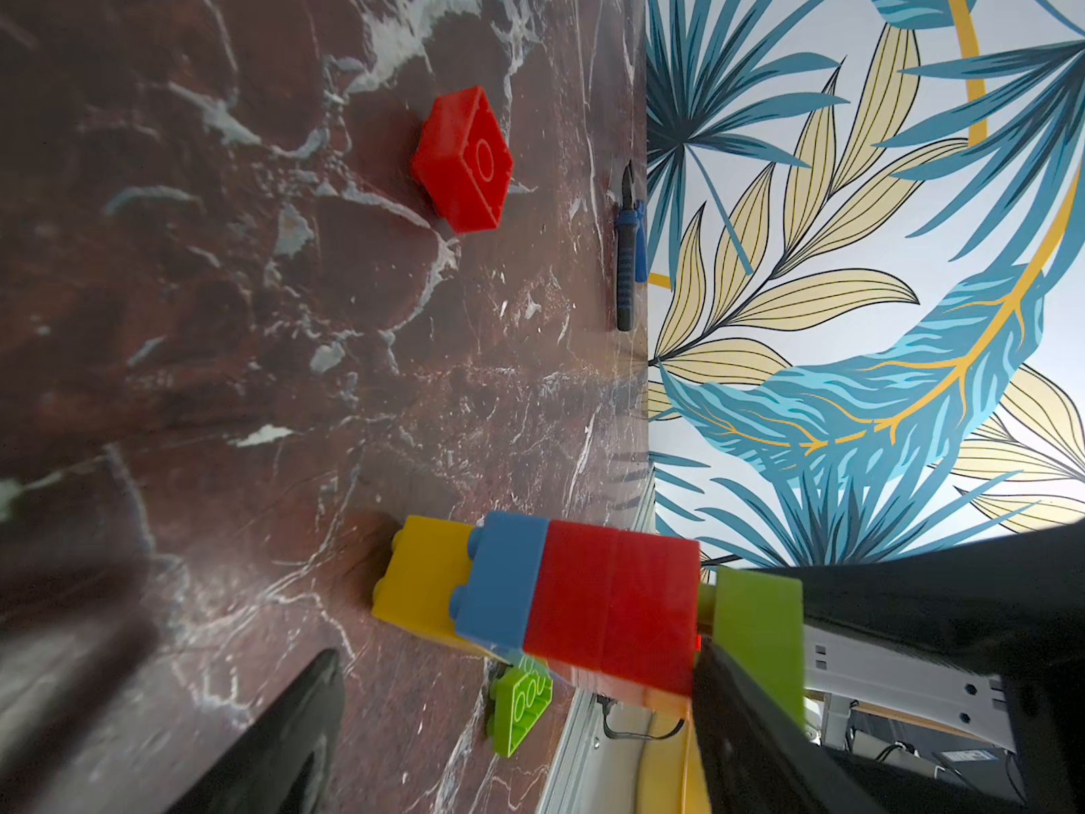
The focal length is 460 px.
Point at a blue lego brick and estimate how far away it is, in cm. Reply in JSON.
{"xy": [506, 547], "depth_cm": 12.4}
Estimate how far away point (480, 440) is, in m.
0.218
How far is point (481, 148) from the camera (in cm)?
16.6
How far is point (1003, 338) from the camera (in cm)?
56.6
